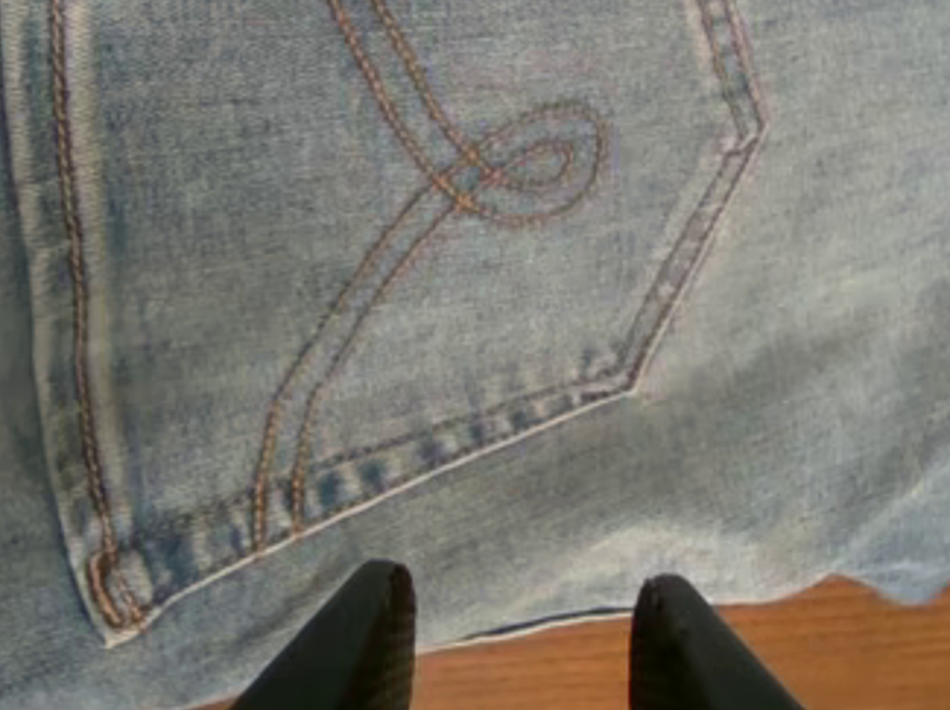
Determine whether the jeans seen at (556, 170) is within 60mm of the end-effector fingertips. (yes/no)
no
